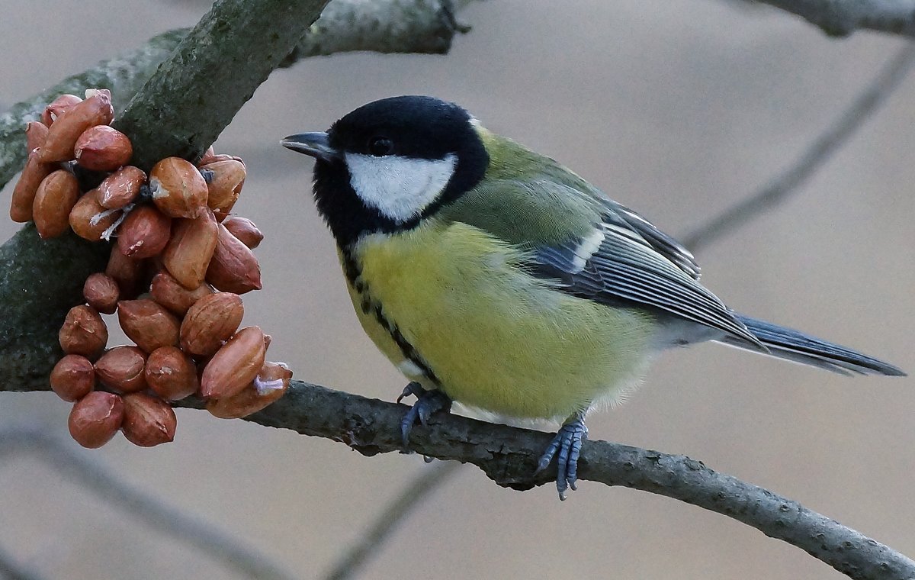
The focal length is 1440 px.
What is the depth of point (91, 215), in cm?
23.4
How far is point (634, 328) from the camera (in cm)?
33.1
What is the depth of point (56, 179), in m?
0.236
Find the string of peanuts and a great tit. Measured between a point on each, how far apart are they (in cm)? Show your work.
String of peanuts: pixel (147, 278), depth ≈ 24.7 cm
Great tit: pixel (514, 275), depth ≈ 31.1 cm
Difference across the image ≈ 6.5 cm
Depth difference = 31.1 - 24.7 = 6.4 cm
Straight-line distance = √(difference across the image² + depth difference²) = √(6.5² + 6.4²) = 9.1 cm
